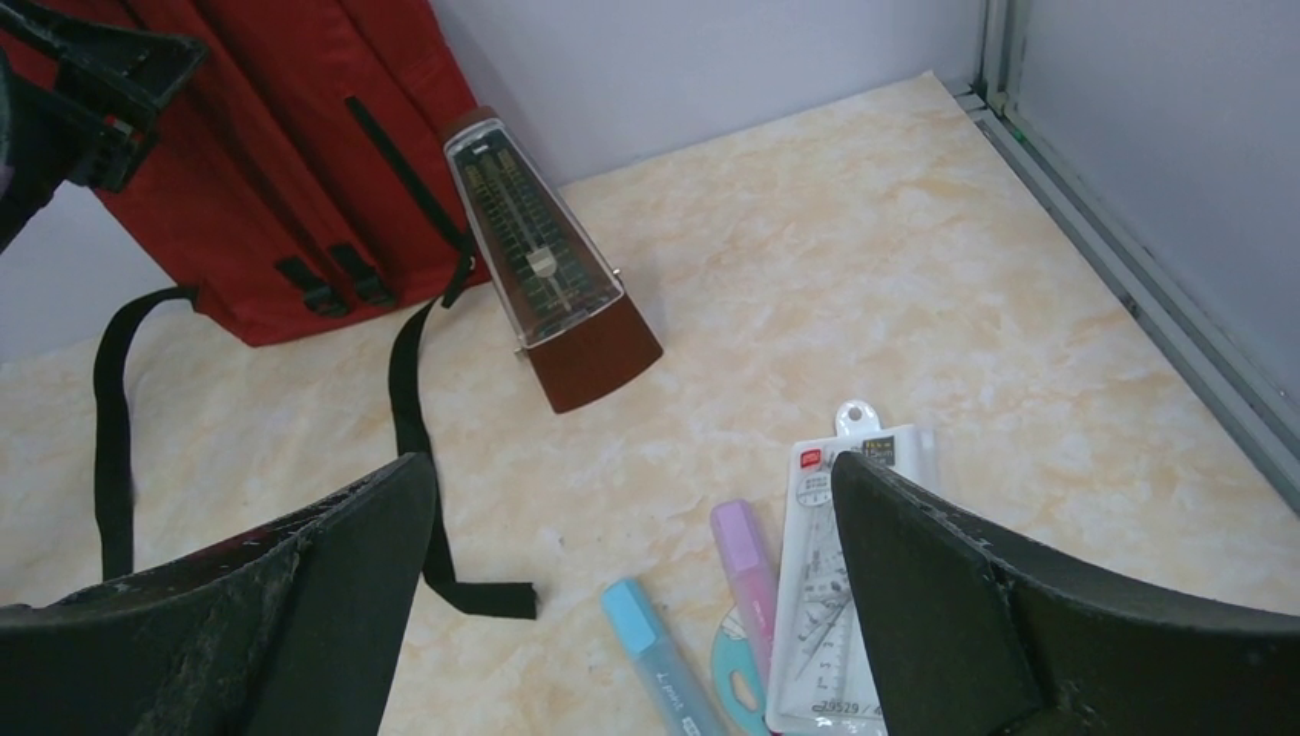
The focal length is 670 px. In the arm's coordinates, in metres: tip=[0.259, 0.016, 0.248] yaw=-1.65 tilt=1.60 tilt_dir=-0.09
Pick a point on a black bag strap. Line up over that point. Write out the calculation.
Black bag strap: pixel (480, 598)
Where the gripper would land: (783, 733)
Gap right in the image ~ -0.173 m
Gap up in the image ~ 0.085 m
Image right, in the arm's axes = (cos(yaw), sin(yaw)) = (cos(-1.65), sin(-1.65)) = (-0.079, -0.997)
Image up, in the arm's axes = (-sin(yaw), cos(yaw)) = (0.997, -0.079)
Move = gap right * image right + gap up * image up = -0.173 * (-0.079, -0.997) + 0.085 * (0.997, -0.079) = (0.098, 0.166) m
Target = tip + move = (0.259, 0.016) + (0.098, 0.166) = (0.357, 0.182) m
Length of the move = sqrt(0.098**2 + 0.166**2) = 0.193 m
Already lined up (within 0.02 m)? 0.193 >= 0.02, so no
